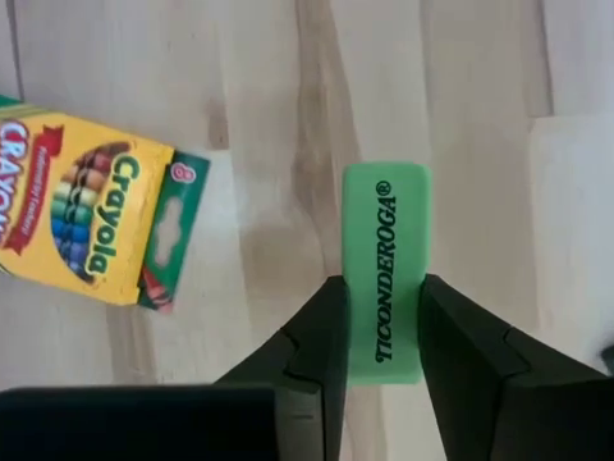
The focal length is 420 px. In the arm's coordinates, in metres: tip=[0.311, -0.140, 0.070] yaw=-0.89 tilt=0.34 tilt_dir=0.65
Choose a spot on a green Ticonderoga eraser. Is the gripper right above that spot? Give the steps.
Green Ticonderoga eraser: at (383, 261)
Spot straight below the gripper: (389, 299)
Gap right in the image ~ -0.003 m
Gap up in the image ~ 0.011 m
Image right, in the arm's axes = (cos(yaw), sin(yaw)) = (cos(-0.89), sin(-0.89)) = (0.629, -0.777)
Image up, in the arm's axes = (-sin(yaw), cos(yaw)) = (0.777, 0.629)
Move = gap right * image right + gap up * image up = -0.003 * (0.629, -0.777) + 0.011 * (0.777, 0.629) = (0.007, 0.009) m
Goal = tip + move = (0.311, -0.140) + (0.007, 0.009) = (0.318, -0.131) m
Length of the move = sqrt(0.007**2 + 0.009**2) = 0.011 m
Lined up (within 0.02 m)? 0.011 < 0.02, so yes
